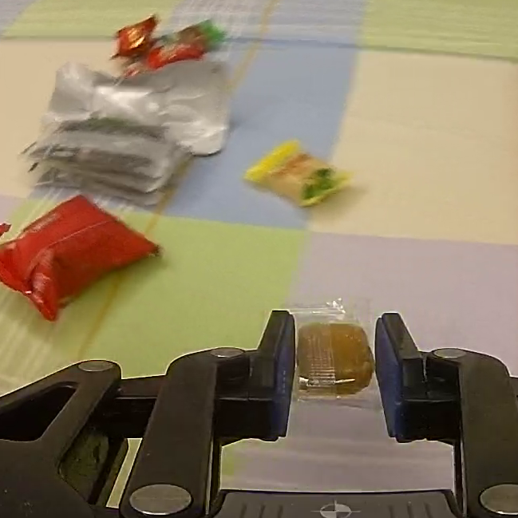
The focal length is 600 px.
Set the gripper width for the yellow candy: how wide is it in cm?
2.4
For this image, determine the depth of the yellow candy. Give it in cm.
27.3
